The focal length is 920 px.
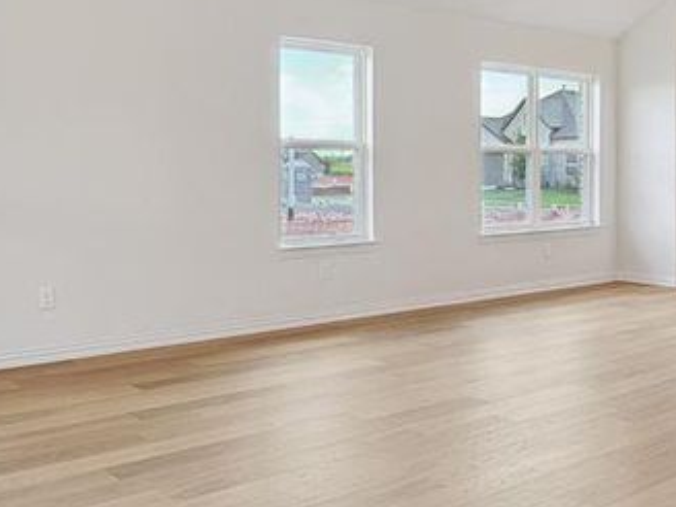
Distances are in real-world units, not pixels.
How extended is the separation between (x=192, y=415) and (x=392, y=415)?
93 centimetres

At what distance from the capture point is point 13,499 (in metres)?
3.30

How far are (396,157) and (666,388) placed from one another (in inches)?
121

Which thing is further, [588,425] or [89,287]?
[89,287]

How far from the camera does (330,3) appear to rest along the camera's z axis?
6701mm

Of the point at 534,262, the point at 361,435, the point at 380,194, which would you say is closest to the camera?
the point at 361,435

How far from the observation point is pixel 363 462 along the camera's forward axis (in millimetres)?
3701

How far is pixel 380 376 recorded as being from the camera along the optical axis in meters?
5.18

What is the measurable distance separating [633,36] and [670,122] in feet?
3.08

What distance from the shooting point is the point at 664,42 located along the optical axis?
28.5 feet

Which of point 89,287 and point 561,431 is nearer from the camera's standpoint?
point 561,431

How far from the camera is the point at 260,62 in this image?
250 inches

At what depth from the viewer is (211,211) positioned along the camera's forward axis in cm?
617

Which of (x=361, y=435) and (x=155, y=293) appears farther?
(x=155, y=293)

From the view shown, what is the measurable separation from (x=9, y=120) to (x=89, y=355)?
4.88ft

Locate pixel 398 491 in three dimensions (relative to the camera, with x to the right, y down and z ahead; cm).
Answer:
(21, 84, 338)

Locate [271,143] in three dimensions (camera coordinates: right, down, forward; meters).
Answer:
(-0.47, -0.79, 6.46)

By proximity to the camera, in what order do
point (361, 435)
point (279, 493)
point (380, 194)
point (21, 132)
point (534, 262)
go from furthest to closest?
point (534, 262)
point (380, 194)
point (21, 132)
point (361, 435)
point (279, 493)

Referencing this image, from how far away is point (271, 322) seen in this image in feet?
21.6

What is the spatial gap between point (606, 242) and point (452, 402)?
5.07m

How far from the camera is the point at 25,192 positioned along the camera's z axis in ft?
17.4

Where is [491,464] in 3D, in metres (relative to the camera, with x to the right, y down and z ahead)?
(0.59, 0.80, 3.67)

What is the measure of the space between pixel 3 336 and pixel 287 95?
2.60 metres
